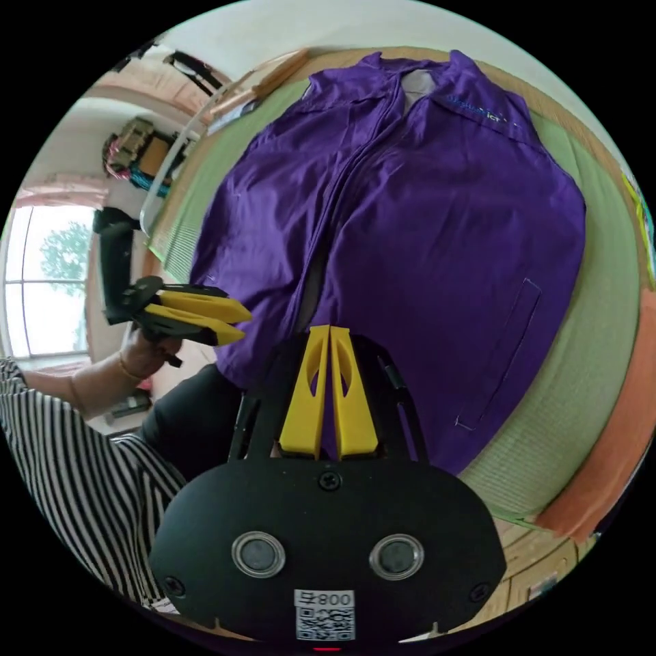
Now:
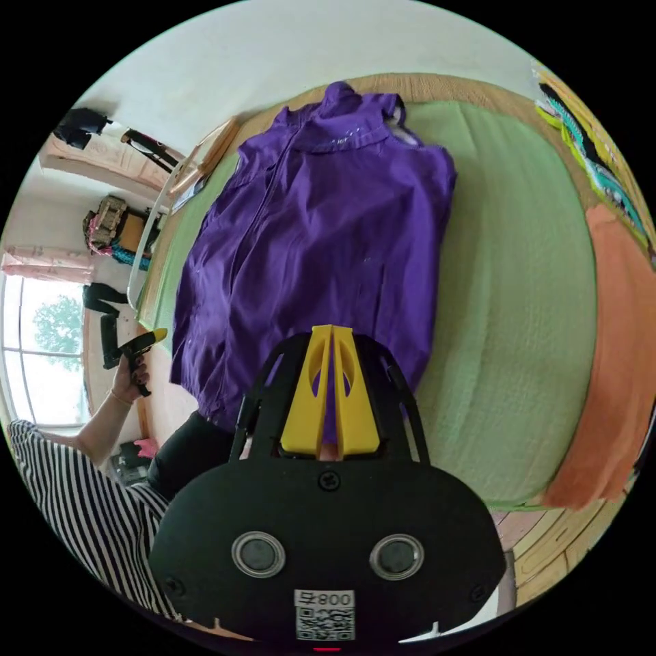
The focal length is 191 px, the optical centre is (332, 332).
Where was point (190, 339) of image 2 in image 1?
[214, 276]
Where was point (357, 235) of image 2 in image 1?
[473, 211]
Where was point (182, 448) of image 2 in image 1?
[190, 407]
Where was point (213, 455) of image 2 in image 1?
[228, 420]
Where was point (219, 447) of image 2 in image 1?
[236, 411]
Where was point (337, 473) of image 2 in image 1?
on the gripper
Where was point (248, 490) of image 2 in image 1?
on the gripper
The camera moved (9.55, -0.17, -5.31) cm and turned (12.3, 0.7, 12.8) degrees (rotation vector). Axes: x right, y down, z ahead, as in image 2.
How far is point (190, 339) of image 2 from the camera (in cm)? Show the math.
Match in image 1: (214, 276)
Lens distortion: too large to triangulate
Depth ≈ 40.7 cm
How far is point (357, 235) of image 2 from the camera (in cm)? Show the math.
Match in image 1: (473, 211)
Lens distortion: too large to triangulate
Depth ≈ 24.2 cm
